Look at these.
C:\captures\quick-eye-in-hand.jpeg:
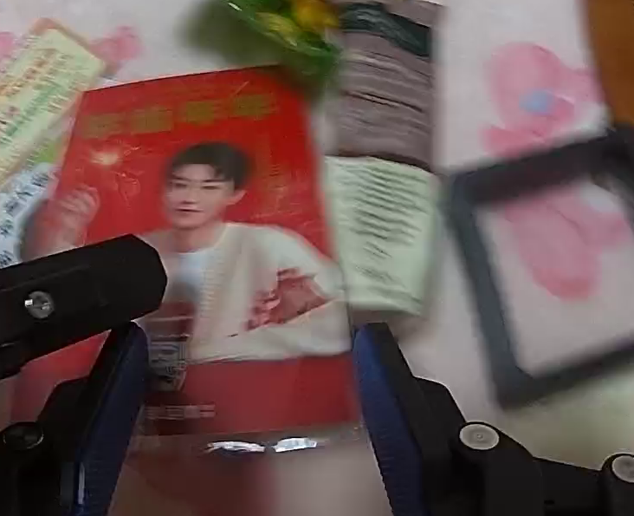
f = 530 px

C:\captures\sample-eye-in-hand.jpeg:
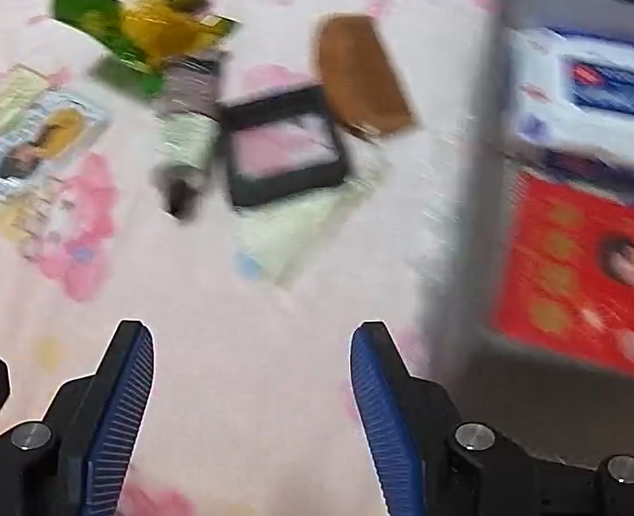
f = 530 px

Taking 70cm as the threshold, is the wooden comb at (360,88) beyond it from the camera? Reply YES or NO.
NO.
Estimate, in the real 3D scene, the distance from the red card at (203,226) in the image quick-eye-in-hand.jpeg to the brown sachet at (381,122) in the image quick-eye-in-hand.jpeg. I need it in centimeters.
The straight-line distance between the red card at (203,226) in the image quick-eye-in-hand.jpeg and the brown sachet at (381,122) in the image quick-eye-in-hand.jpeg is 6.4cm.
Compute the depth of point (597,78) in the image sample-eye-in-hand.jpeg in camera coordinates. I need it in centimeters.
Point (597,78) in the image sample-eye-in-hand.jpeg appears at a camera distance of 24.7cm.
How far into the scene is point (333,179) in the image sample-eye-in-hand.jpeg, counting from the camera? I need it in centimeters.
The range from the camera to point (333,179) in the image sample-eye-in-hand.jpeg is 27.9cm.
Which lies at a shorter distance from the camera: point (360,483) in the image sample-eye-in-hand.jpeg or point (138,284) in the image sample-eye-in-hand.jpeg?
Looking at point (360,483) in the image sample-eye-in-hand.jpeg and point (138,284) in the image sample-eye-in-hand.jpeg, what sits nearer the lens is point (360,483) in the image sample-eye-in-hand.jpeg.
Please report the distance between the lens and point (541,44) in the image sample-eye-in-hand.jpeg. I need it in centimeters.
From the lens, point (541,44) in the image sample-eye-in-hand.jpeg is about 26.8cm away.
